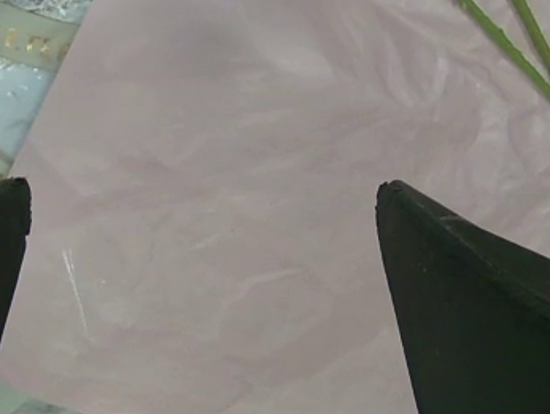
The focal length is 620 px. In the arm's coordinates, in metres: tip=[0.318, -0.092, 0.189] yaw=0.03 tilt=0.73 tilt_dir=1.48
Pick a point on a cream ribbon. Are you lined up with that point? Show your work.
Cream ribbon: at (26, 37)
Spot straight below the gripper: (180, 103)
Gap right in the picture ≈ -0.074 m
Gap up in the picture ≈ 0.033 m
Picture right, in the arm's axes = (cos(yaw), sin(yaw)) = (cos(0.03), sin(0.03)) = (1.000, 0.030)
Picture up, in the arm's axes = (-sin(yaw), cos(yaw)) = (-0.030, 1.000)
Move = gap right · picture right + gap up · picture up = -0.074 · (1.000, 0.030) + 0.033 · (-0.030, 1.000) = (-0.075, 0.031) m
New position = tip + move = (0.318, -0.092) + (-0.075, 0.031) = (0.243, -0.061) m
Length of the move = √((-0.075)² + 0.031²) = 0.081 m
Lined up (within 0.02 m)? 0.081 ≥ 0.02, so no
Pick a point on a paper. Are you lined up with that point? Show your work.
Paper: at (271, 64)
Spot straight below the gripper: (180, 103)
Gap right in the picture ≈ 0.046 m
Gap up in the picture ≈ 0.019 m
Picture right, in the arm's axes = (cos(yaw), sin(yaw)) = (cos(0.03), sin(0.03)) = (1.000, 0.030)
Picture up, in the arm's axes = (-sin(yaw), cos(yaw)) = (-0.030, 1.000)
Move = gap right · picture right + gap up · picture up = 0.046 · (1.000, 0.030) + 0.019 · (-0.030, 1.000) = (0.045, 0.020) m
New position = tip + move = (0.318, -0.092) + (0.045, 0.020) = (0.363, -0.072) m
Length of the move = √(0.045² + 0.020²) = 0.049 m
Lined up (within 0.02 m)? 0.049 ≥ 0.02, so no
